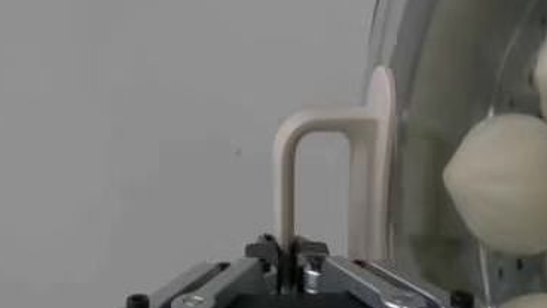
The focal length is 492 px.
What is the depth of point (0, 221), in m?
0.519
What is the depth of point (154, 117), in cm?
49.8
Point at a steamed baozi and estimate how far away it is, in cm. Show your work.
Pixel: (509, 182)
Edges: (482, 121), (546, 248)
Size in pixels = √((546 − 482)² + (248 − 121)²) = 142 px
Physical size ≈ 7.3 cm
Depth = focal length × physical size / size in pixels = 492 × 7.3 / 142 = 25.3 cm
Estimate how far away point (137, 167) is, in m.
0.510
